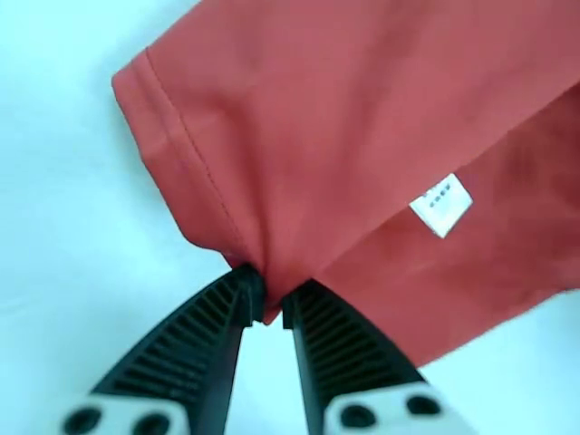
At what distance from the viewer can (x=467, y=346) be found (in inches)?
8.66

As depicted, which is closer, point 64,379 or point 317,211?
point 317,211

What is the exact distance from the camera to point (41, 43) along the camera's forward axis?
160 millimetres

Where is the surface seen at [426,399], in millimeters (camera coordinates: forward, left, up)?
(78, -26, -34)

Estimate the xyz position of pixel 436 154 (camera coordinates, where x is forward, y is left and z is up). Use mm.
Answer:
(133, -48, 20)

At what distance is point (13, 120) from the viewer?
0.563ft

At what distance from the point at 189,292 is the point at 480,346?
156mm

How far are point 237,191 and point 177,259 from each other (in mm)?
87

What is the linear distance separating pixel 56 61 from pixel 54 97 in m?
0.014

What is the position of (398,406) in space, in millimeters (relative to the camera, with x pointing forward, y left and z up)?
(75, -20, -35)

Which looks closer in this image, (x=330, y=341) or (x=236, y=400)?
(x=330, y=341)

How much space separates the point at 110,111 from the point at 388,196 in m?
0.118

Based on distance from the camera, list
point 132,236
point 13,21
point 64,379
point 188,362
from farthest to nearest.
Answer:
point 64,379 → point 132,236 → point 13,21 → point 188,362

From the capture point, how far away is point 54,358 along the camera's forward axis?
223 millimetres

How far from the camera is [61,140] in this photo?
17.5 centimetres

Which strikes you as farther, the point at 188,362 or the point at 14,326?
the point at 14,326

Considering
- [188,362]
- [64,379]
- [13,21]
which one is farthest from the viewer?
[64,379]

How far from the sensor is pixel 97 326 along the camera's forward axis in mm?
215

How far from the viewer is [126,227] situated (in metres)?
0.191

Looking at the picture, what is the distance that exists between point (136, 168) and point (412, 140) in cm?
11.7

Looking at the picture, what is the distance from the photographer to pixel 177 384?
0.084 m

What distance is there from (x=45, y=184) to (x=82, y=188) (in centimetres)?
1.6

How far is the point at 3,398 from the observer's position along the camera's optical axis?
23.5 cm
